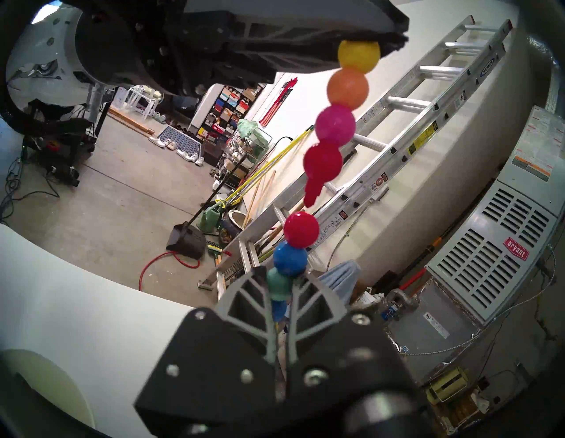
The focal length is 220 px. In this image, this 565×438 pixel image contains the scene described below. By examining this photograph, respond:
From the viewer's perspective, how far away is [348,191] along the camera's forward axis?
94.1 cm

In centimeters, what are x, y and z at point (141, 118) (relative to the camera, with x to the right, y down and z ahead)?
(-253.0, -177.7, 363.6)

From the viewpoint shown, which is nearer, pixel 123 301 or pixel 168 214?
pixel 123 301

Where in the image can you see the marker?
(331, 159)

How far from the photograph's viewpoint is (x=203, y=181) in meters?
3.14

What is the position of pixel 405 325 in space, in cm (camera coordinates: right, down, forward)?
(64.8, 56.7, 99.8)

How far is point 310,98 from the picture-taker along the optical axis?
8.261 feet

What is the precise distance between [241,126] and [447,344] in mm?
3417

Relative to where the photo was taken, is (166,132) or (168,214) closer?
(168,214)

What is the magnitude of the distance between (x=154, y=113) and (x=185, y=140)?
1.04 metres

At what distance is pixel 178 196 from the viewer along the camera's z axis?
2.37 meters

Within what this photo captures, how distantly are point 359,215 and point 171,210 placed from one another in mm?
1742

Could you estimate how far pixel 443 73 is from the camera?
0.96m

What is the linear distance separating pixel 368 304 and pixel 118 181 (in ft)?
7.50

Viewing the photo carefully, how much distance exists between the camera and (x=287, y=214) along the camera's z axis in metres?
1.27

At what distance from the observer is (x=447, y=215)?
1243mm

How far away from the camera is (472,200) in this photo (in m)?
1.26

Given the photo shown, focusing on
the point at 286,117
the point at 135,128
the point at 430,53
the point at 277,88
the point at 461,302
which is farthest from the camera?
the point at 277,88
